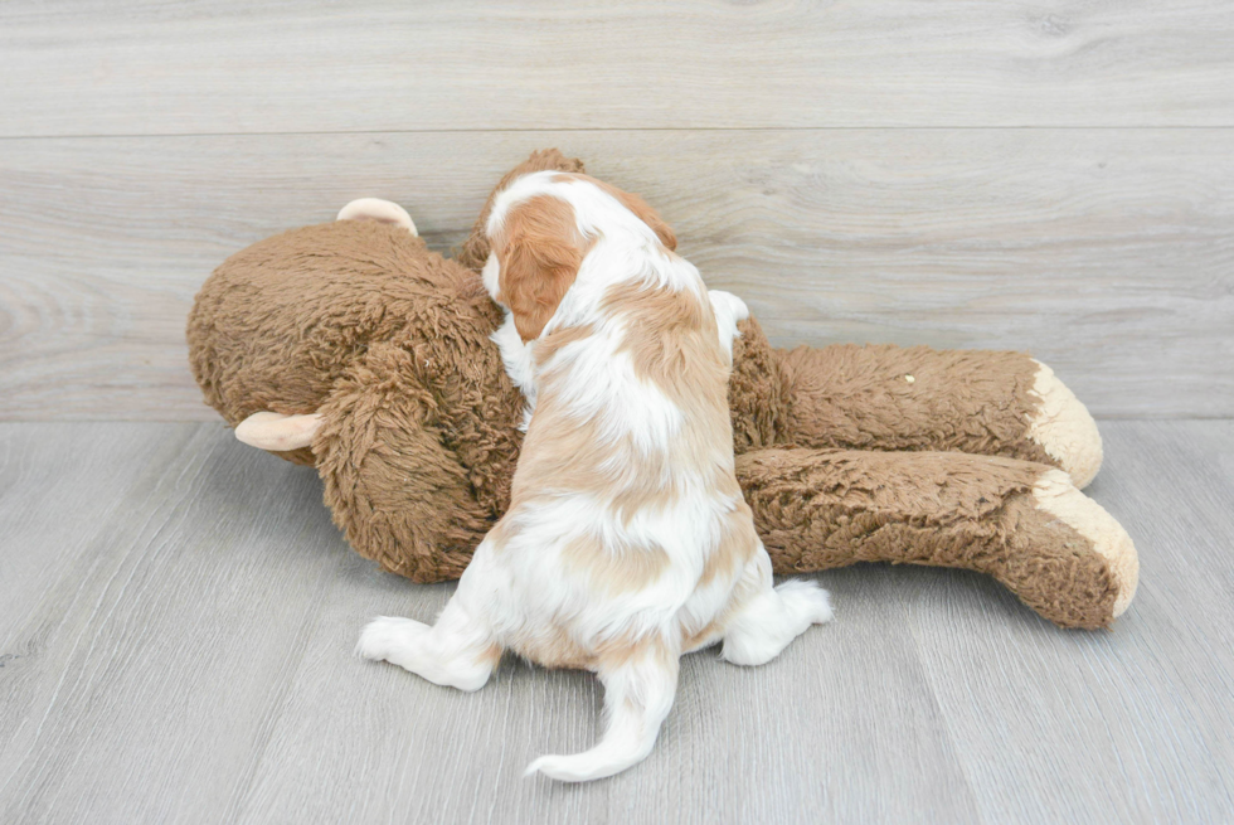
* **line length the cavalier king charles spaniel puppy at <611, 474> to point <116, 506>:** 38.2 cm
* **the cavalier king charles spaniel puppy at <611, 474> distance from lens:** 67.1 cm
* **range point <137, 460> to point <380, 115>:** 30.5 cm
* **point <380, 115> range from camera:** 82.1 cm
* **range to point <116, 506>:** 85.8 cm
